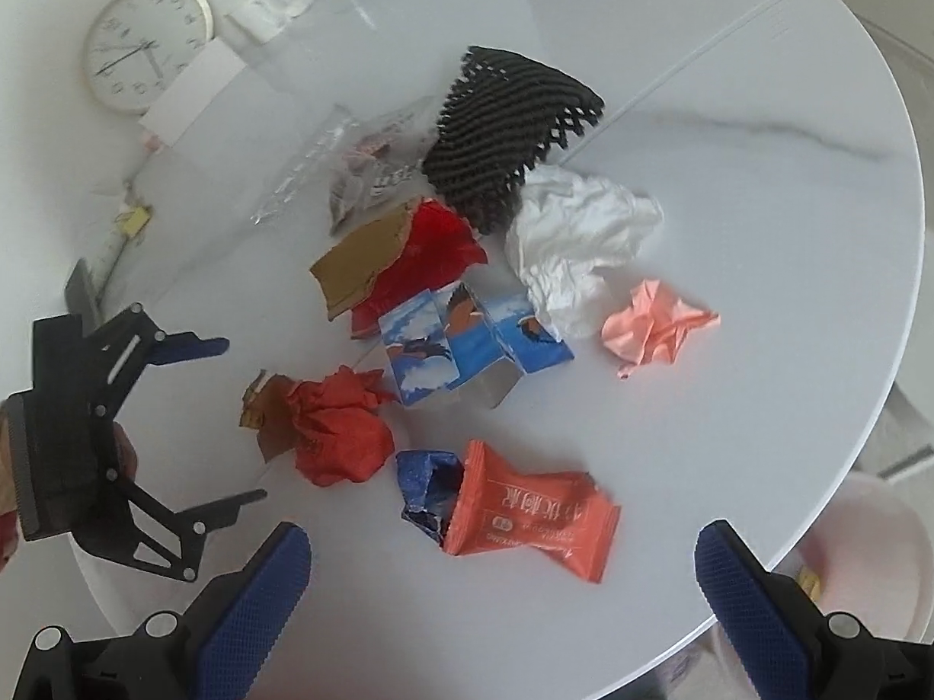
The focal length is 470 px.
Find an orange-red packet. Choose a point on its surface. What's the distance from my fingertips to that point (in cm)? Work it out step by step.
Where the fingertips would meet: pixel (506, 525), depth ~ 12.9 cm
Orange-red packet: pixel (564, 517), depth ~ 20.5 cm
Ahead = object depth - fingertip depth = 20.5 - 12.9 = 7.6 cm
Right of the fingertips ~ 2.7 cm
Down from the fingertips ~ 1.8 cm
Straight-line distance = sqrt(ahead**2 + right**2 + down**2) = sqrt(7.6**2 + 2.7**2 + 1.8**2) = 8.3 cm
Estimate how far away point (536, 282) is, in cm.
23.6
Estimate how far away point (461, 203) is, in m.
0.27
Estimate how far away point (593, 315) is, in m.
0.22
